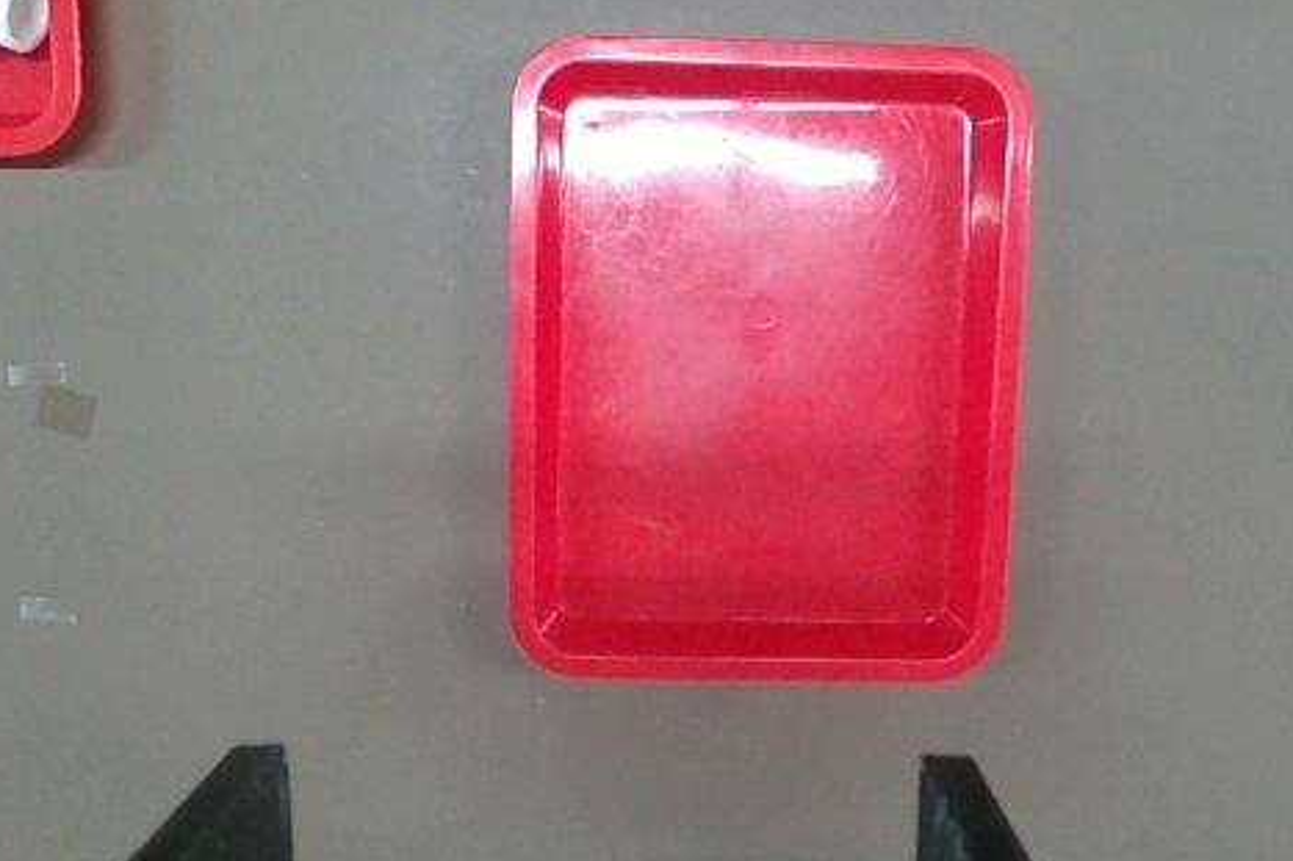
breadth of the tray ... 0.267 metres
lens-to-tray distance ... 0.581 metres
